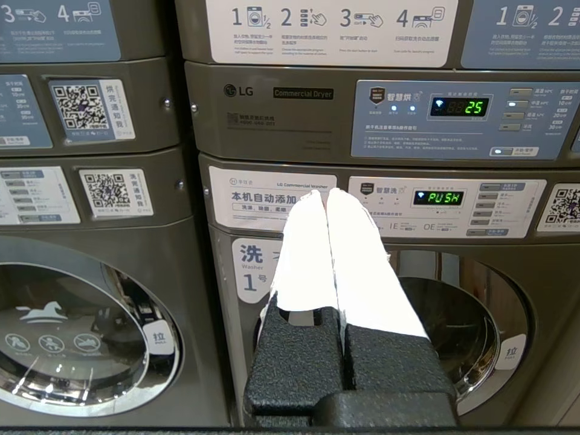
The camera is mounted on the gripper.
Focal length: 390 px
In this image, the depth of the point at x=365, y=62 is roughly 48 cm.
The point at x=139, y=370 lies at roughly 89 cm from the camera.
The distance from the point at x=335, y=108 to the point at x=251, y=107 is 11 cm.
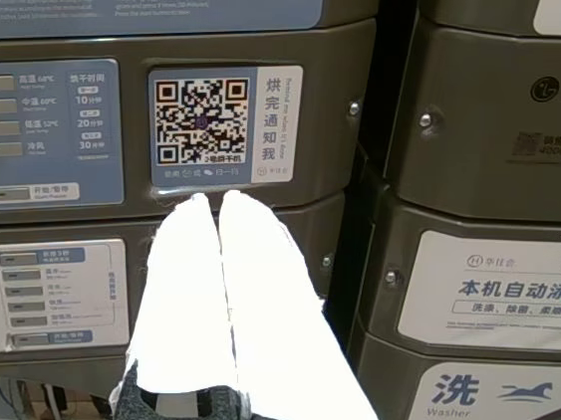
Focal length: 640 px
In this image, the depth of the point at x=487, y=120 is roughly 46 cm.
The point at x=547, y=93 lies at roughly 45 cm from the camera.
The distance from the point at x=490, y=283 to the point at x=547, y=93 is 15 cm.
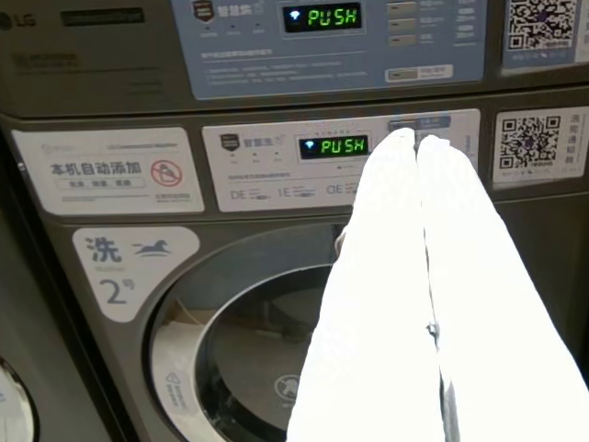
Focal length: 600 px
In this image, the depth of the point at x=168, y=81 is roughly 60 cm.
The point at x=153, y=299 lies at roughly 78 cm from the camera.
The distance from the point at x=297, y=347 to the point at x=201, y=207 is 26 cm.
